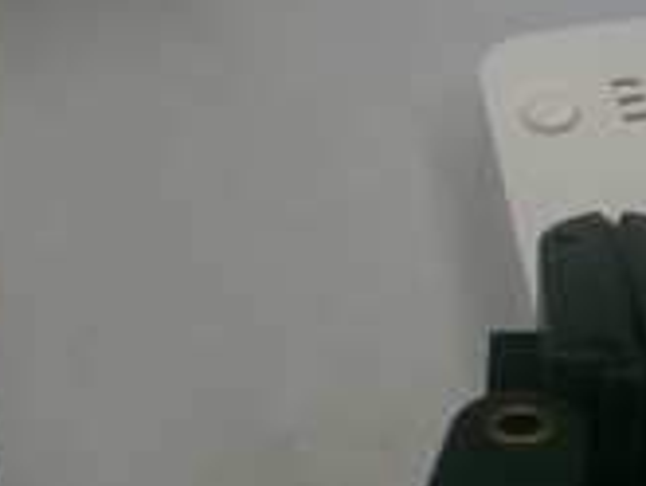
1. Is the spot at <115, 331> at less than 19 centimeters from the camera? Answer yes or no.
no
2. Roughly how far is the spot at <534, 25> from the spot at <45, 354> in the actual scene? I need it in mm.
The distance is about 179 millimeters.
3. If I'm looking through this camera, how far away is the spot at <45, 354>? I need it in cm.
The camera is 24.1 centimeters from the spot at <45, 354>.
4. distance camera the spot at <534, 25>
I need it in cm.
It's 28.2 centimeters away.
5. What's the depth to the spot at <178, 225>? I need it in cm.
Close to 25.8 centimeters.
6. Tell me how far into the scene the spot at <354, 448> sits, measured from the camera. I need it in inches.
It's about 8.2 inches away.
